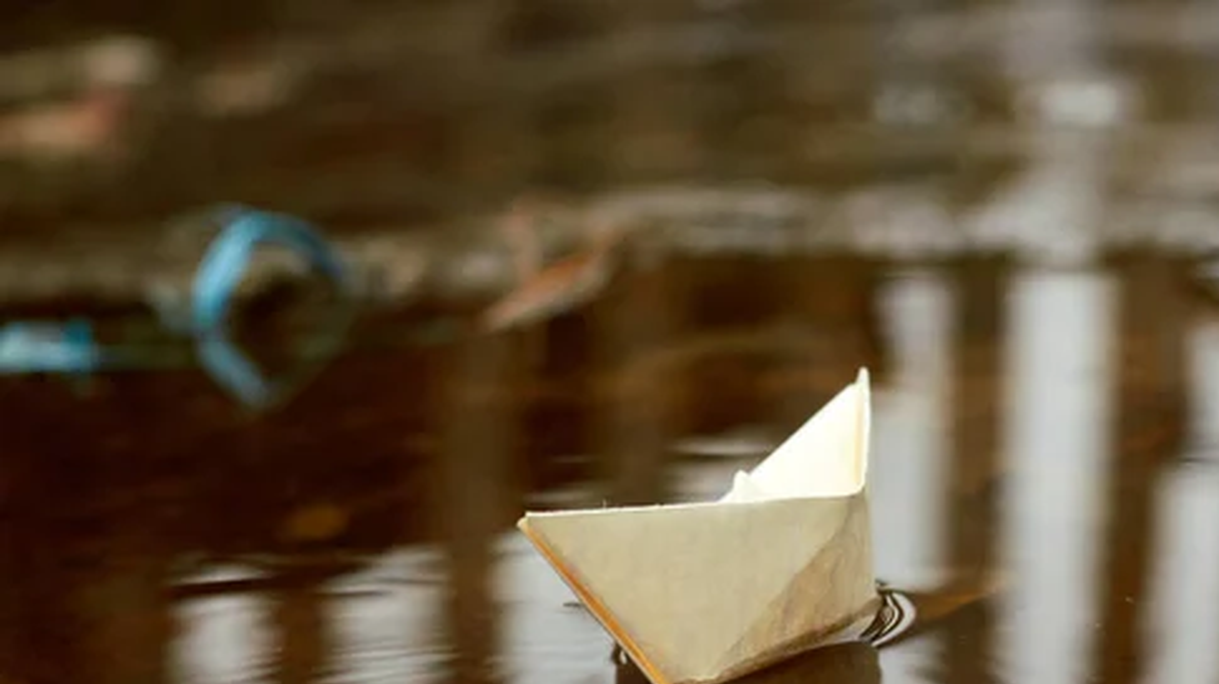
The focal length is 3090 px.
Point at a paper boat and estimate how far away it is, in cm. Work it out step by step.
Pixel: (732, 559)
Endpoints: (594, 614), (868, 501)
Span in pixels = sqrt((868 - 594)^2 + (614 - 501)^2) = 296 px
Actual span: about 9.0 cm
Depth = focal length * actual span / span in pixels = 3090 * 9.0 / 296 = 94.0 cm
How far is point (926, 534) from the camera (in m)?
1.08
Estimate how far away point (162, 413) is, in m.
1.28
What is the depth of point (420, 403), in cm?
128.9
